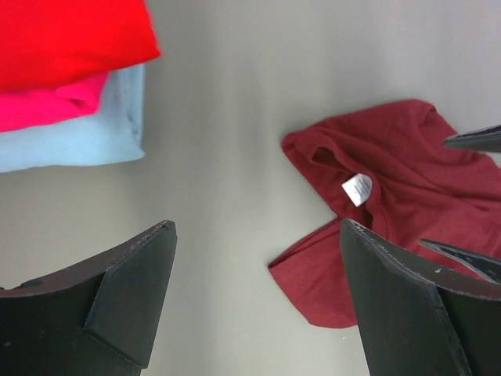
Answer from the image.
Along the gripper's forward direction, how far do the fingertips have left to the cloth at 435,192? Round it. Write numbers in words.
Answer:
fourteen centimetres
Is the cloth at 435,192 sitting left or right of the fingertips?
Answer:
right
